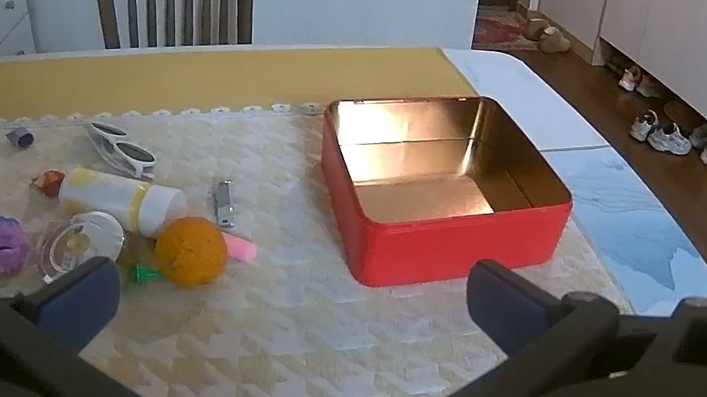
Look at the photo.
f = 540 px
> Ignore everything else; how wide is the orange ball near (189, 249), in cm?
about 5.2 cm
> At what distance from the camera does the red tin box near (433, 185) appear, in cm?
about 51.7 cm
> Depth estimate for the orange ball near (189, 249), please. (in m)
about 0.363 m
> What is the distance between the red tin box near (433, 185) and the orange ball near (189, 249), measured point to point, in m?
about 0.263 m
